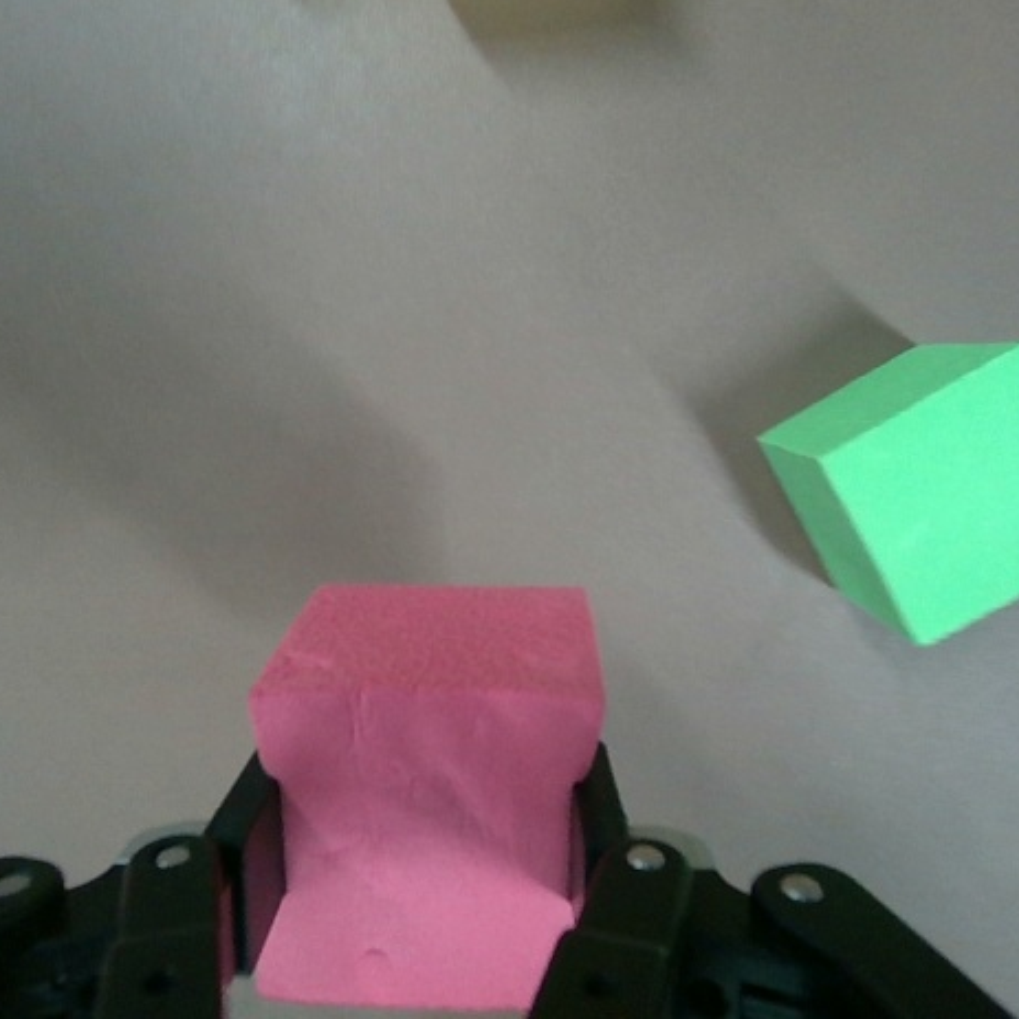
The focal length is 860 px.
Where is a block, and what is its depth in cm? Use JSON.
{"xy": [945, 491], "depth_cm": 22.2}
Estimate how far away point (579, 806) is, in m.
0.134
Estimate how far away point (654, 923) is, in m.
0.099
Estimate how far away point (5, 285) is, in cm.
28.0
